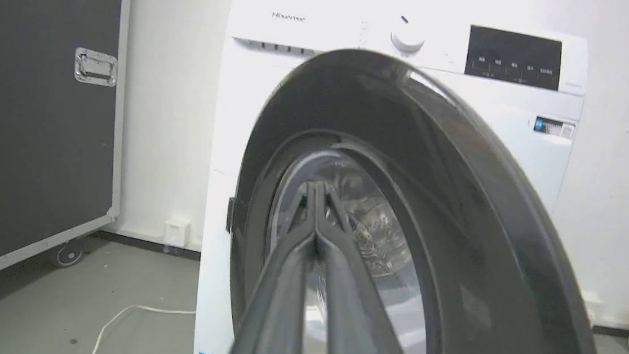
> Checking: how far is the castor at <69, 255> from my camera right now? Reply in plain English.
Maybe 102.9cm.
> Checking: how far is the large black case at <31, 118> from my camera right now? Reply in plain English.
Maybe 75.6cm.
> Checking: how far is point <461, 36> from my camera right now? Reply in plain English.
Maybe 41.9cm.
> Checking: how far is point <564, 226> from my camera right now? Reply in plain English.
Maybe 95.7cm.
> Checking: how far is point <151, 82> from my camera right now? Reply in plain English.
Maybe 106.1cm.
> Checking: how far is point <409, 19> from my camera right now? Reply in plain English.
Maybe 42.2cm.
